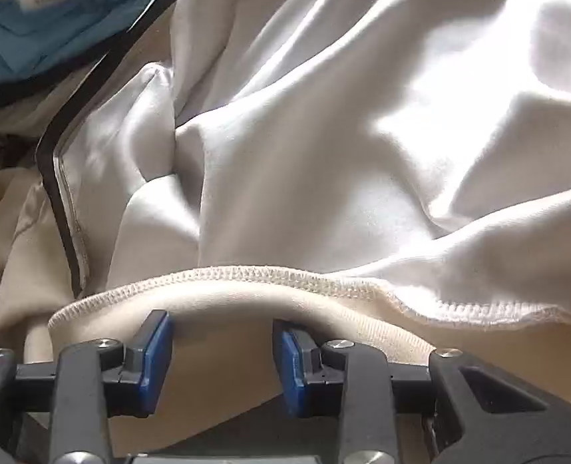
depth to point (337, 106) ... 20.6 cm
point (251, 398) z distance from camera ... 15.6 cm
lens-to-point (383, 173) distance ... 18.7 cm
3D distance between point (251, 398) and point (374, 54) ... 14.9 cm
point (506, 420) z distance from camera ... 6.7 cm
